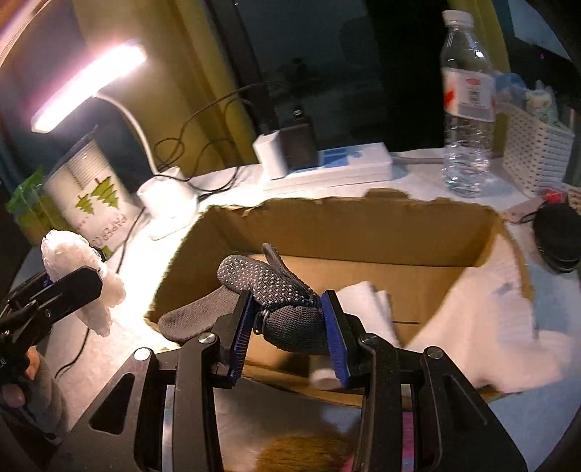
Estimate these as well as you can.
what depth is the point at x=230, y=163 at
(Unit: centimeters) Reply in plain English.
I'd estimate 56.4cm.
Could you estimate how far the open box located at x=363, y=232 is from the camera (centimeters)? Reply in plain English.
I'd estimate 17.2cm.
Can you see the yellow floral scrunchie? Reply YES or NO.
NO.
